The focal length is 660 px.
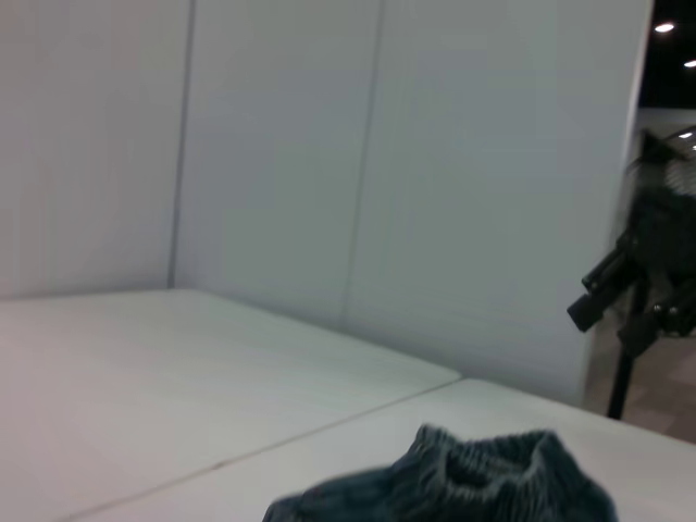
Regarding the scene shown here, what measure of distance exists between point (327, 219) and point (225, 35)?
0.37 m

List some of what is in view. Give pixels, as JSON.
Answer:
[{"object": "shorts", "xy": [468, 489]}]

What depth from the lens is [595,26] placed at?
0.88 metres

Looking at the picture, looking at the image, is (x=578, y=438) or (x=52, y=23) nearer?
(x=578, y=438)

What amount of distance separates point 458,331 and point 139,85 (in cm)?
64.9

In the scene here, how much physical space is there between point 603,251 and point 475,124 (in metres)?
0.25

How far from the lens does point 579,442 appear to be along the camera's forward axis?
0.74 m

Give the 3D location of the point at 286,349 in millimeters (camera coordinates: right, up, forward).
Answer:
(-77, -122, 945)

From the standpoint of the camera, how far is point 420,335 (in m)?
1.03

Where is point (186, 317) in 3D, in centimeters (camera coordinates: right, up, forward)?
(-24.4, -8.3, 105.2)

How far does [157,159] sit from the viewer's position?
3.798ft

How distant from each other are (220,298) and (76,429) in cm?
63.6

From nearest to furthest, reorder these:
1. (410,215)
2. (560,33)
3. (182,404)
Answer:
(182,404) < (560,33) < (410,215)

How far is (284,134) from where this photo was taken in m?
1.13

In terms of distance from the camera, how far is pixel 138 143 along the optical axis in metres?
1.12

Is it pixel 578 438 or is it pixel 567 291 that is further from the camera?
pixel 567 291

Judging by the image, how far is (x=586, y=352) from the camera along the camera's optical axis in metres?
0.91

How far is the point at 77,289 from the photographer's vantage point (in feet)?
3.58
